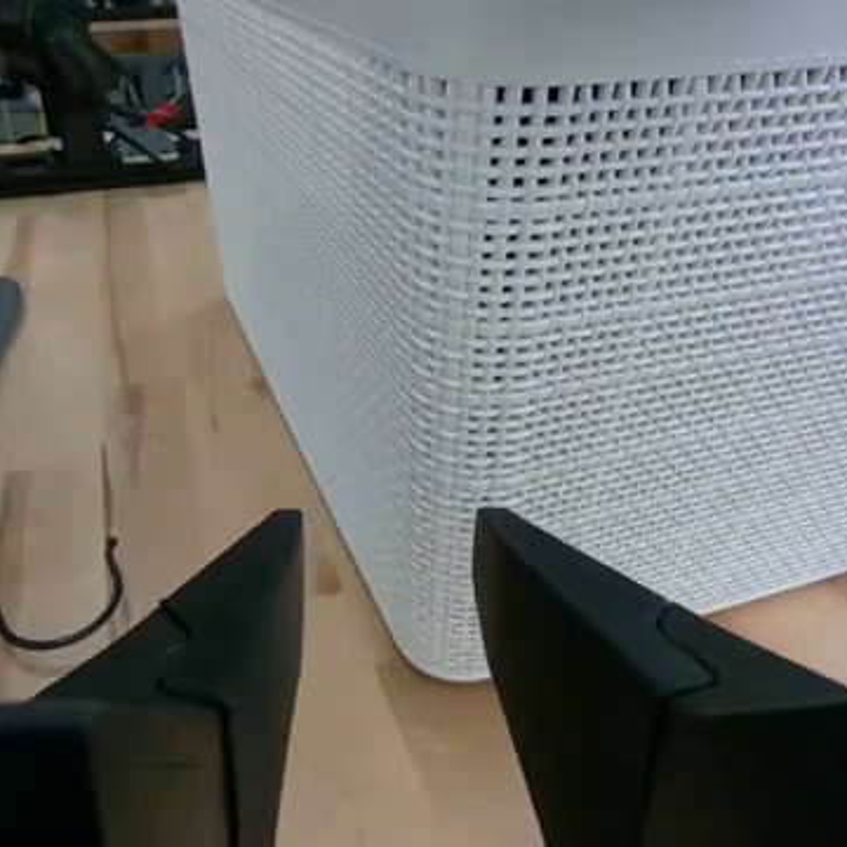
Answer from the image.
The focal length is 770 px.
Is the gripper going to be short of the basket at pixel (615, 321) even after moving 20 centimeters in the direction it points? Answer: No
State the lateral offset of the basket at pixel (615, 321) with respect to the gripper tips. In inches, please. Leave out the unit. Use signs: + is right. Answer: 2.1
